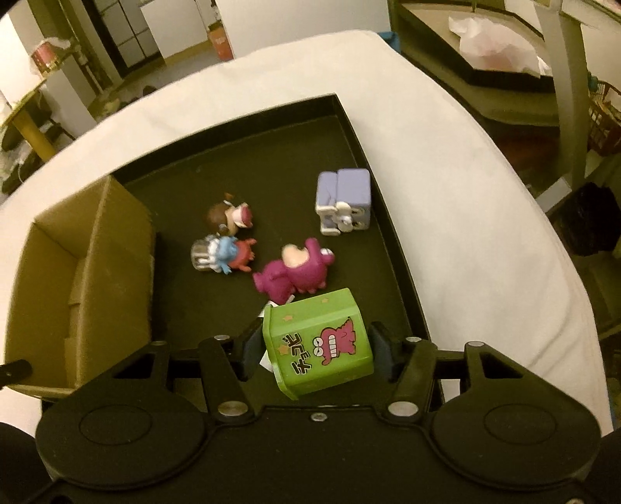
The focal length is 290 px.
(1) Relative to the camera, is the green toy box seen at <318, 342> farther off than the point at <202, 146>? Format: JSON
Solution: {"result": false}
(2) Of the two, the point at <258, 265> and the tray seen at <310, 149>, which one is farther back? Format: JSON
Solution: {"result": "tray seen at <310, 149>"}
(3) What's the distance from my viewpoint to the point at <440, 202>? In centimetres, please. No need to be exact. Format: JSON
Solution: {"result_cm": 25}
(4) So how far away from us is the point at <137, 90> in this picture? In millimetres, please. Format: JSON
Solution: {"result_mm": 1748}
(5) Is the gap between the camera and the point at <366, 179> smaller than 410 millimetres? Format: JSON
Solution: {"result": true}
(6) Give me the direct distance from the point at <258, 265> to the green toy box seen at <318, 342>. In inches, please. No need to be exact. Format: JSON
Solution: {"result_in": 6}
